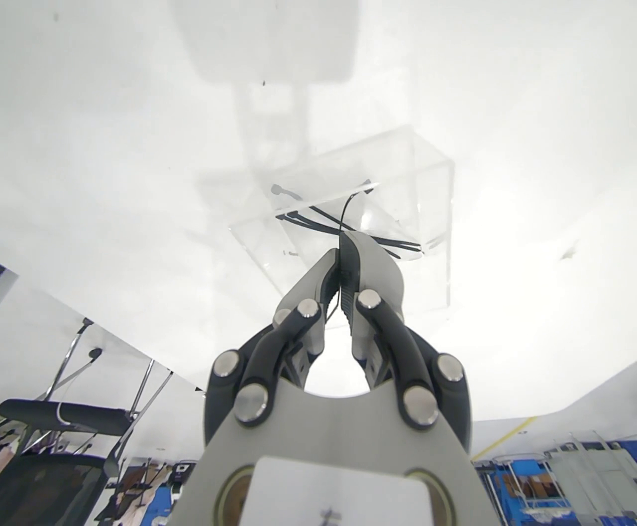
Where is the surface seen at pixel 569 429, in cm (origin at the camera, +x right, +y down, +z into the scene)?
(295.9, 234.0, 281.7)

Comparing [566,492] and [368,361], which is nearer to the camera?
[368,361]

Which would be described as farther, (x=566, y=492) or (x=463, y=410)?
(x=566, y=492)

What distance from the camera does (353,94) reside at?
0.101m

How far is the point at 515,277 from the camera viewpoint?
0.182 meters

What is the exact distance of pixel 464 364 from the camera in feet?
0.944

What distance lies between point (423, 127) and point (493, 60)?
3.5 cm

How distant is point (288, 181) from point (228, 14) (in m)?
0.067

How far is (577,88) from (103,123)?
22.2 centimetres

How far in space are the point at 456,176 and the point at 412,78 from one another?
57 mm

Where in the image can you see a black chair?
(55, 419)

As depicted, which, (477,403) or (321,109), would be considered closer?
(321,109)

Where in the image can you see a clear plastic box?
(433, 166)

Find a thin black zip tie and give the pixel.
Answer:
[349,198]

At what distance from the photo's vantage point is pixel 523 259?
0.169 metres

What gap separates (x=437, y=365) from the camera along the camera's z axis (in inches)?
2.75

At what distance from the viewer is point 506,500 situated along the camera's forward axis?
3458 mm

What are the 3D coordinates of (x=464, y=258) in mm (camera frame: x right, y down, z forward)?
(96, 9, 167)

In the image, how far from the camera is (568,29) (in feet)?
0.290

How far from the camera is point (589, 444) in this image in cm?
321.0
